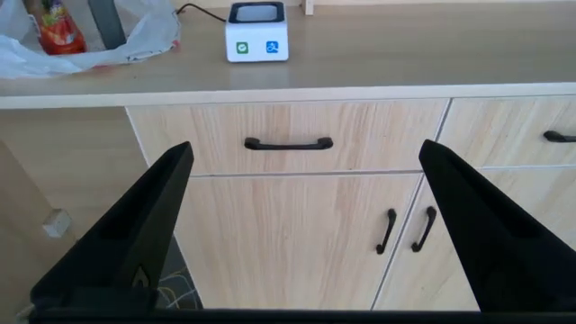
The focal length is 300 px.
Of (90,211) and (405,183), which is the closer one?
(405,183)

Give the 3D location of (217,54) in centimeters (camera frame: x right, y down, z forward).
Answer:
(-11.2, -17.8, 48.0)

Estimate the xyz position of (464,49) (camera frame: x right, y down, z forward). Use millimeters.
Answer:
(308, -197, 503)

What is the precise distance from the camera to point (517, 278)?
7.2 centimetres

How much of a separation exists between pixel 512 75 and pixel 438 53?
0.366 feet

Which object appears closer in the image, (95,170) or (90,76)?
(90,76)

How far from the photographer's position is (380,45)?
51.5cm

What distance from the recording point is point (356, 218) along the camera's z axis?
583mm

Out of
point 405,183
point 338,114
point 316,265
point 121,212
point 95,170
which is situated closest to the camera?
point 121,212

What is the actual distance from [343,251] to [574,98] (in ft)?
1.563

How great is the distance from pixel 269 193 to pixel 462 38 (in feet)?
1.517

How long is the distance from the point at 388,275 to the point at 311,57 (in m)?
0.582

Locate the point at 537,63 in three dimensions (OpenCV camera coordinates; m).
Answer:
(0.399, -0.160, 0.463)

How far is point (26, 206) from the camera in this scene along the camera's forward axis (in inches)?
42.04

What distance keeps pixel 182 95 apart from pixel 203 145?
0.082m

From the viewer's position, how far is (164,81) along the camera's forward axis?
41.2 centimetres

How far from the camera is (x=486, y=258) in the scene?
0.276 ft

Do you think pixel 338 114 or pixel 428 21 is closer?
pixel 338 114

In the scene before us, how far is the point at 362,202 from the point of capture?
0.550m

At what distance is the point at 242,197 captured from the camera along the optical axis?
1.715ft

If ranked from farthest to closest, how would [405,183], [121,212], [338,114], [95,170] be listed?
[95,170]
[405,183]
[338,114]
[121,212]

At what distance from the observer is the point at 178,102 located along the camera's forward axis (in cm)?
39.3

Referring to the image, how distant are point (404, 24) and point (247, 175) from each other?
44.6 cm
